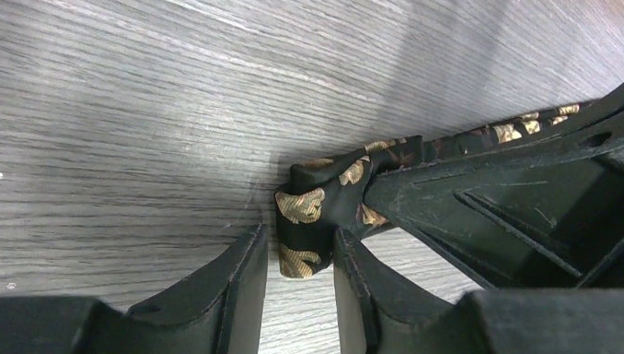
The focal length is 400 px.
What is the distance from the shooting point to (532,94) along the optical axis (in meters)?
0.27

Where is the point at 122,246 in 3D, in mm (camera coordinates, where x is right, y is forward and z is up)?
(-58, 119, -21)

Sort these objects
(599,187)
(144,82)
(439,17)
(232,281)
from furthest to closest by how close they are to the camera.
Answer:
(439,17), (599,187), (144,82), (232,281)

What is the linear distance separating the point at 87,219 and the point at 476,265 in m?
0.14

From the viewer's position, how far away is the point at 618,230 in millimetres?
126

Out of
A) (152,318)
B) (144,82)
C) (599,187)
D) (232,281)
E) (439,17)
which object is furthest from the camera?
(439,17)

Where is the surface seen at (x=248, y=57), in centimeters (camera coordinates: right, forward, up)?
(-2.1, 13.1, 3.9)

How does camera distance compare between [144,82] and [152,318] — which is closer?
[152,318]

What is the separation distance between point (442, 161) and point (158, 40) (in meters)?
0.11

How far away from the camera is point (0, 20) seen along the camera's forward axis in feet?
0.29

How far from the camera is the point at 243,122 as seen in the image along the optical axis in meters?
0.14

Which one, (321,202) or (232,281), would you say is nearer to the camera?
(232,281)

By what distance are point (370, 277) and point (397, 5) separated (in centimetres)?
12.3

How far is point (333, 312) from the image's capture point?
0.19 m

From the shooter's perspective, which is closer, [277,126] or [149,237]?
[149,237]

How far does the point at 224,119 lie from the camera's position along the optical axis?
131 millimetres

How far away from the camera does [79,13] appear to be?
0.10 meters

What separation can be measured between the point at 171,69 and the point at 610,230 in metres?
0.15

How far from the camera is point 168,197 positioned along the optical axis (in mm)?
125

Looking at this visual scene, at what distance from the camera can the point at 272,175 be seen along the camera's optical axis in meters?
0.15

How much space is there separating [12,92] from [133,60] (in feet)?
0.10

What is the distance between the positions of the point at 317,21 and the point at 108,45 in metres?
0.07

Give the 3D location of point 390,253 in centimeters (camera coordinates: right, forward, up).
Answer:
(4.1, 20.9, -4.0)
